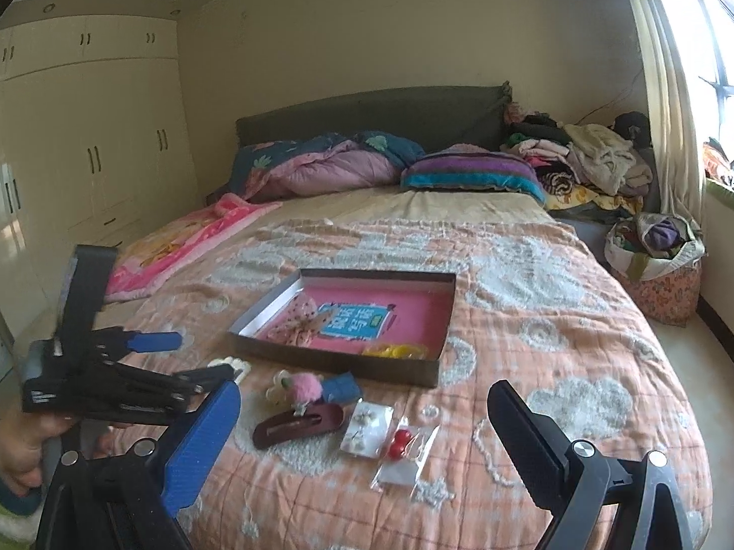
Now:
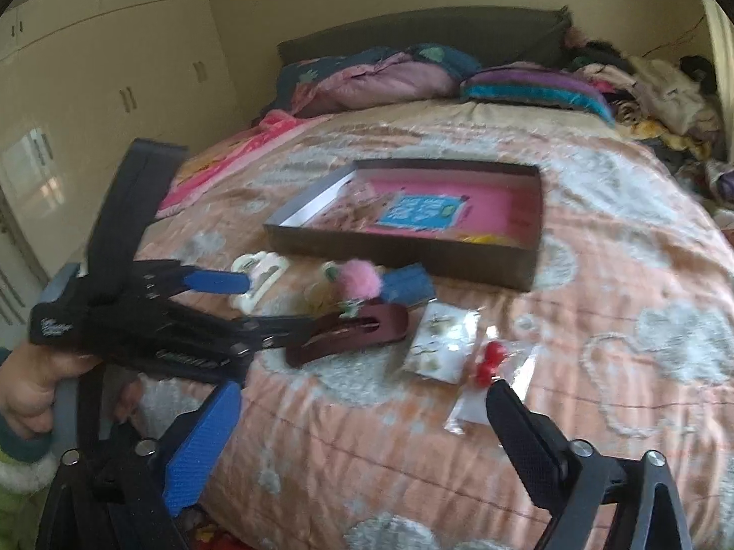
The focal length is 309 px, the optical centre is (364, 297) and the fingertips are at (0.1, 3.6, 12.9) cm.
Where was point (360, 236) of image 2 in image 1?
[306, 350]
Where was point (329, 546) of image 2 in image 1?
out of view
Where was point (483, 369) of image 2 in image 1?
[393, 448]
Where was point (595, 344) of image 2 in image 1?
[485, 423]
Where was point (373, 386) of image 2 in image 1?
[319, 462]
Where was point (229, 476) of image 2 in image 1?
[217, 529]
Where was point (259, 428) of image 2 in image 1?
[239, 492]
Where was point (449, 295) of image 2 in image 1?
[373, 395]
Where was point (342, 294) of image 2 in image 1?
[294, 398]
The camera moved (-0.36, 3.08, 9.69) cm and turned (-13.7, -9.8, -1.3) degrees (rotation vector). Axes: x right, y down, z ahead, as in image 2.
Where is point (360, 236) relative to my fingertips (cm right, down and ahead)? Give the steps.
Same point in image 1: (306, 350)
Lens distortion: too large to triangulate
Estimated depth ≈ 28.2 cm
Right of the camera = (x - centre x) · depth / focal length = (360 - 364) · 28.2 / 309 = -0.4 cm
Down from the camera = (y - centre y) · depth / focal length = (236 - 297) · 28.2 / 309 = -5.6 cm
From the fingertips = (right, down, depth) - fingertips = (-0.4, -5.6, 28.2) - (0.1, 3.6, 12.9) = (-0.5, -9.2, 15.3) cm
Between the fingers? no
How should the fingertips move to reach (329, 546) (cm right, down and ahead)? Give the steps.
Same point in image 1: out of view, so can't triangulate
Estimated depth ≈ 15.2 cm
Right of the camera ≈ -2.2 cm
Down from the camera ≈ 16.4 cm
From the fingertips = (right, down, depth) - fingertips = (-2.2, 16.4, 15.2) - (0.1, 3.6, 12.9) = (-2.3, 12.8, 2.3) cm
Between the fingers? no
